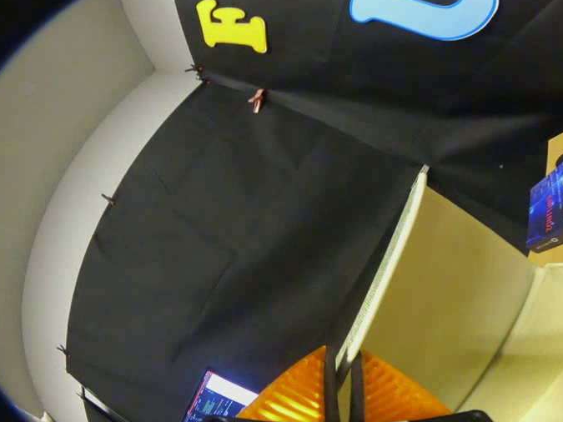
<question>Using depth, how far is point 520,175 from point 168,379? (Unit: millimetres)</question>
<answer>Around 1628mm, point to point.</answer>
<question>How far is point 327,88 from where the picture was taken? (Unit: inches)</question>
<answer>36.4in.</answer>
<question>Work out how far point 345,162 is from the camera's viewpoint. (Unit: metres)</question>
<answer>Somewhere near 1.000m.</answer>
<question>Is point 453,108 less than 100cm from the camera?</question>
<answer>yes</answer>
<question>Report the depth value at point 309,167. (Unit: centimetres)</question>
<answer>Close to 102.5cm.</answer>
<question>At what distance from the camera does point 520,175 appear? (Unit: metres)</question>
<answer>About 0.655m from the camera.</answer>
